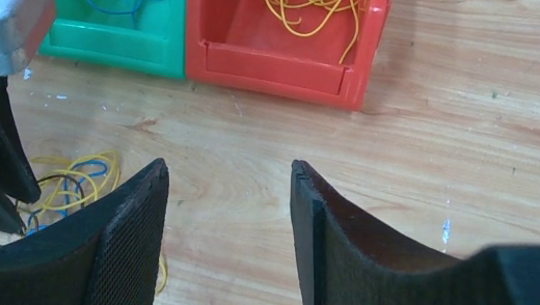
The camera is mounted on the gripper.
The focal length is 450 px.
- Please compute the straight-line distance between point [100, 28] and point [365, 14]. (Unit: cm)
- 18 cm
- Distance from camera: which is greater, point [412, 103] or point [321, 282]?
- point [412, 103]
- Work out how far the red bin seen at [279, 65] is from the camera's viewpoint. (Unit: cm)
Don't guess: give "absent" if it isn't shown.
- 29 cm
